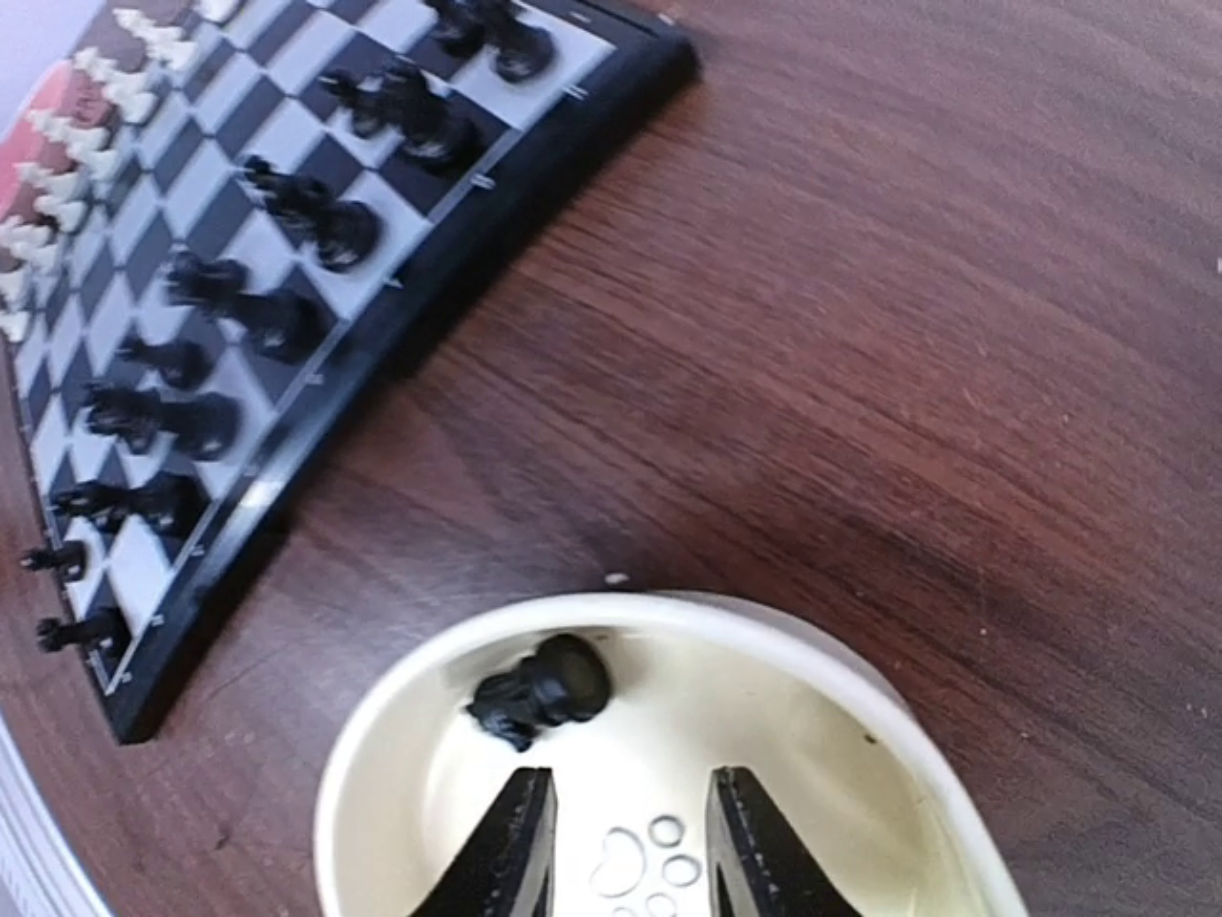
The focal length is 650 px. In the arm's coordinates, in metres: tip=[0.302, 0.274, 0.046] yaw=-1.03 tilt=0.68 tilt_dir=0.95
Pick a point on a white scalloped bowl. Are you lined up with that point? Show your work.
White scalloped bowl: at (722, 679)
Spot straight below the gripper: (671, 759)
Error right in the image ~ 0.011 m
Error up in the image ~ 0.016 m
Image right, in the arm's axes = (cos(yaw), sin(yaw)) = (cos(-1.03), sin(-1.03)) = (0.515, -0.857)
Image up, in the arm's axes = (-sin(yaw), cos(yaw)) = (0.857, 0.515)
Move = error right * image right + error up * image up = 0.011 * (0.515, -0.857) + 0.016 * (0.857, 0.515) = (0.019, -0.001) m
Goal = tip + move = (0.302, 0.274) + (0.019, -0.001) = (0.321, 0.273) m
Length of the move = sqrt(0.019**2 + (-0.001)**2) = 0.019 m
Lined up (within 0.02 m)? 0.019 < 0.02, so yes
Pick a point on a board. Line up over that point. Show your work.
Board: at (249, 96)
Spot straight below the gripper: (671, 759)
Error right in the image ~ -0.144 m
Error up in the image ~ 0.202 m
Image right, in the arm's axes = (cos(yaw), sin(yaw)) = (cos(-1.03), sin(-1.03)) = (0.515, -0.857)
Image up, in the arm's axes = (-sin(yaw), cos(yaw)) = (0.857, 0.515)
Move = error right * image right + error up * image up = -0.144 * (0.515, -0.857) + 0.202 * (0.857, 0.515) = (0.099, 0.227) m
Goal = tip + move = (0.302, 0.274) + (0.099, 0.227) = (0.401, 0.501) m
Length of the move = sqrt(0.099**2 + 0.227**2) = 0.248 m
Lined up before the move (within 0.02 m)? 0.248 >= 0.02, so no
